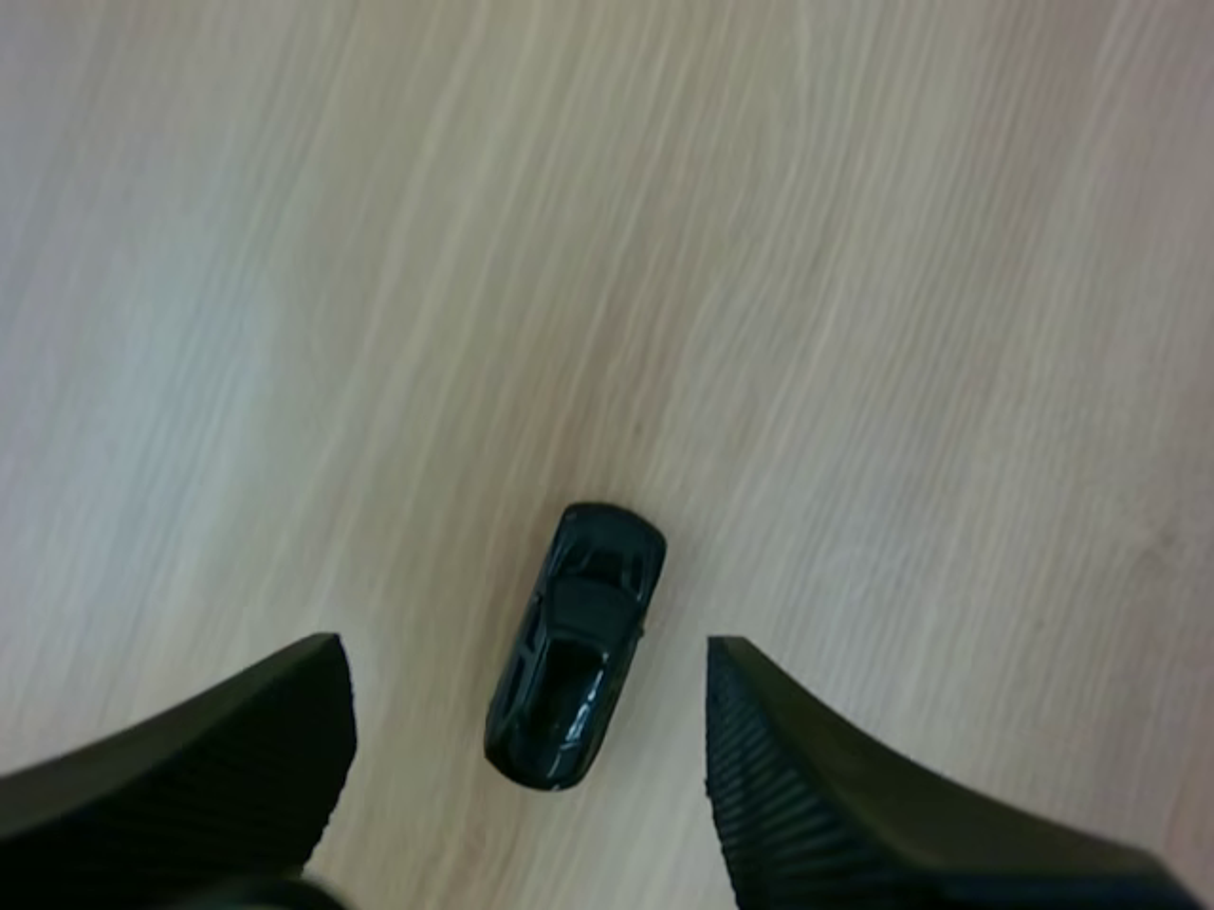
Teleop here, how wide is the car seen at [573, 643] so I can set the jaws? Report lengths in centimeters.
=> I'd put it at 2.7 centimeters.
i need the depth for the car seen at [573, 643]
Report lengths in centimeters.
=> The depth is 16.9 centimeters.
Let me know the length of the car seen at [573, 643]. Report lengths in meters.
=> I'd say 0.069 meters.
